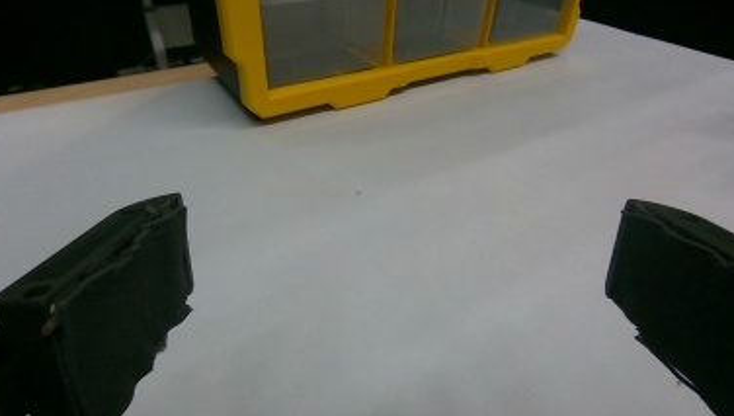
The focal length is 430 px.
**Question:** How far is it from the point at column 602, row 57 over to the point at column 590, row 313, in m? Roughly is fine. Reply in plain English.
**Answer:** The real-world distance between the point at column 602, row 57 and the point at column 590, row 313 is approximately 0.41m.

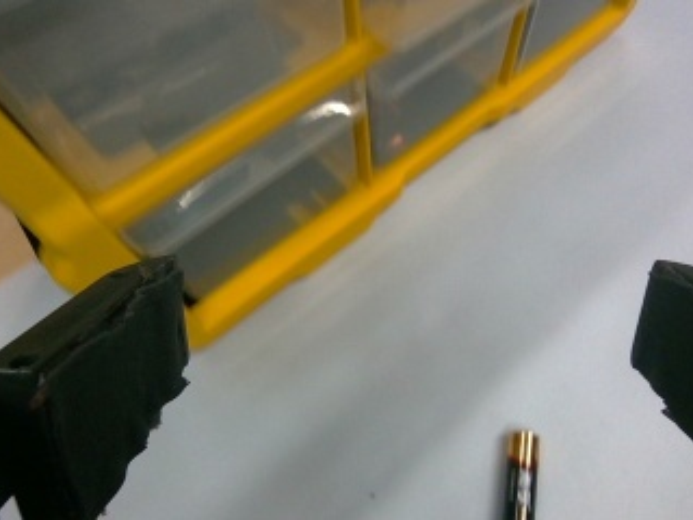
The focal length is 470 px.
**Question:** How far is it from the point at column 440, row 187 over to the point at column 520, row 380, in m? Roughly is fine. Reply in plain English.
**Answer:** The real-world distance between the point at column 440, row 187 and the point at column 520, row 380 is approximately 0.13m.

